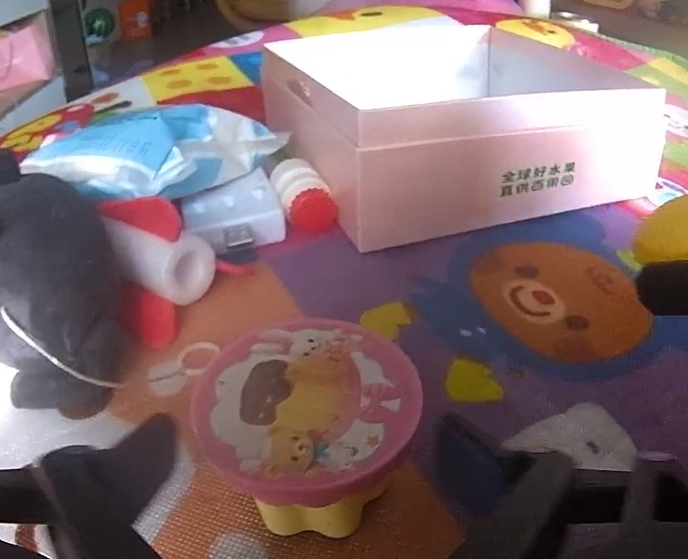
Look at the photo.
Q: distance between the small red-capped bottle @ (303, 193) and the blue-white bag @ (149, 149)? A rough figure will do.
8 cm

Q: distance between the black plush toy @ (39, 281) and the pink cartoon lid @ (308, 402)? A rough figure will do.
10 cm

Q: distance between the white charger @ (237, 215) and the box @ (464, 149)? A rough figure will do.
11 cm

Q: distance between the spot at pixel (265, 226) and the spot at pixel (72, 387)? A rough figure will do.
12 cm

